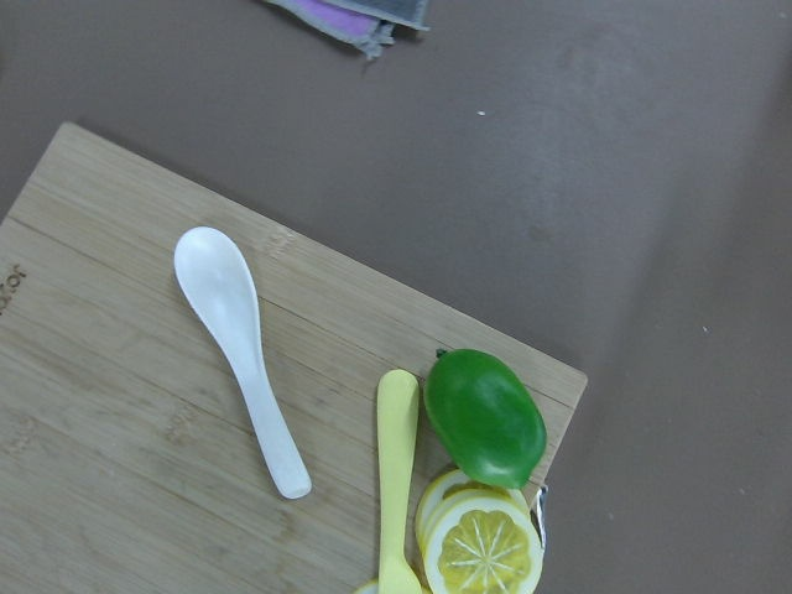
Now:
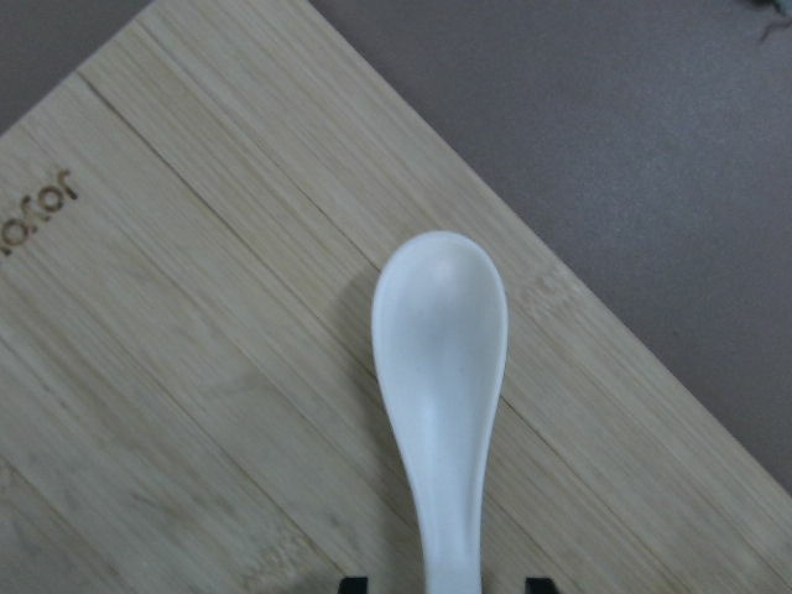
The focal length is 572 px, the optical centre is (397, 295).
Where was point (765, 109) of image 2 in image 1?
[375, 108]
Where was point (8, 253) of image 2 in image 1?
[1, 314]
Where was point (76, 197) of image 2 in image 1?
[25, 276]
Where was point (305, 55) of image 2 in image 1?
[117, 168]
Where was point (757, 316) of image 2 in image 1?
[406, 217]
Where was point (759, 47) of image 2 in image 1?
[362, 78]
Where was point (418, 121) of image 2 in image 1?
[184, 180]
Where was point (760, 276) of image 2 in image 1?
[400, 196]
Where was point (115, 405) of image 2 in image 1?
[75, 370]
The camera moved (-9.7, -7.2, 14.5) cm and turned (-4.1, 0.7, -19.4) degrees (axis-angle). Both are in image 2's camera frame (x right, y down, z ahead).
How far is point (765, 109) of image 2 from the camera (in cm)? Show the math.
Match in image 1: (375, 108)
Lens distortion: small
Corrected for the turn = (375, 108) rotated by (4.1, -0.7, 19.4) degrees = (439, 65)
Parallax in x = 439 - 765 = -326 px
Pixels from centre = 439 - 397 = 42 px
Depth = (focal length * move right - pixels from centre * move ahead) / parallax = (572 * (-9.7) - 42 * 14.5) / (-326) = (-5548.4 - 609) / (-326) = -6157.4 / (-326) = 18.9 cm
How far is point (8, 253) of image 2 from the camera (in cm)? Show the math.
Match in image 1: (1, 314)
Lens distortion: small
Corrected for the turn = (1, 314) rotated by (4.1, -0.7, 19.4) degrees = (11, 138)
Parallax in y = 138 - 253 = -115 px
Pixels from centre = 138 - 295 = -157 px
Depth = (focal length * move down - pixels from centre * move ahead) / parallax = (572 * (-7.2) - (-157) * 14.5) / (-115) = (-4118.4 - (-2276.5)) / (-115) = -1841.9 / (-115) = 16.0 cm
